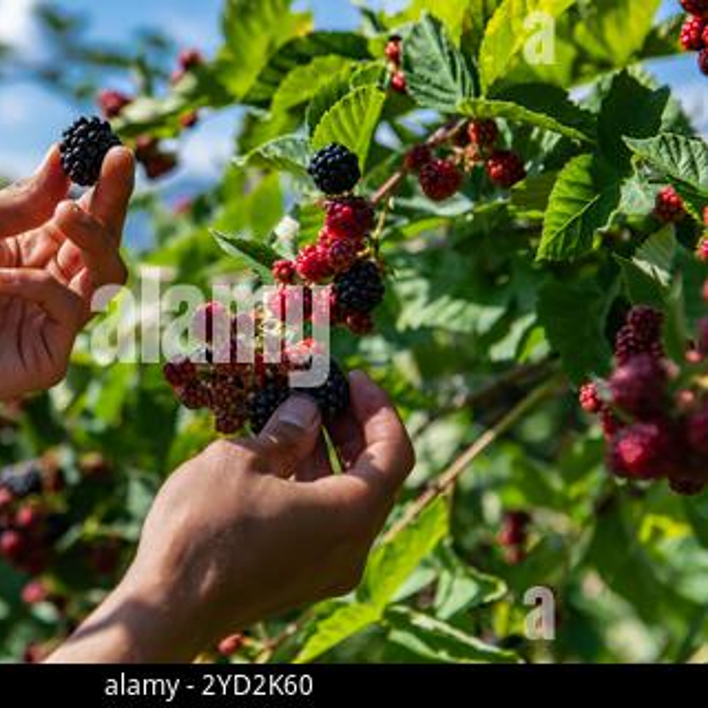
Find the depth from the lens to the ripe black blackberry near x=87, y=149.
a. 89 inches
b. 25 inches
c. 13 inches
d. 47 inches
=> b
